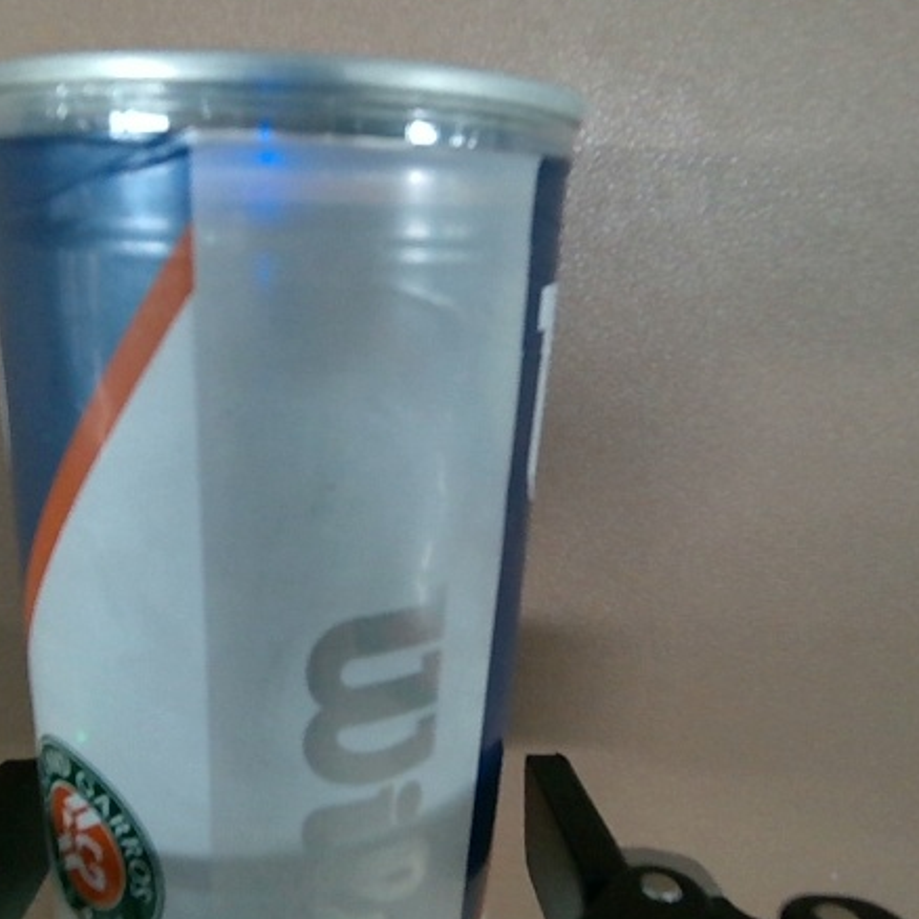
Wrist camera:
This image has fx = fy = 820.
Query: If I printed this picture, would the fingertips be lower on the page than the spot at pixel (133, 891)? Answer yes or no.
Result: No
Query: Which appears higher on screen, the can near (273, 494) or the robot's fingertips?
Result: The can near (273, 494)
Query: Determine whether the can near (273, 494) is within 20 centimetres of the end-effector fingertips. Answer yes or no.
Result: Yes
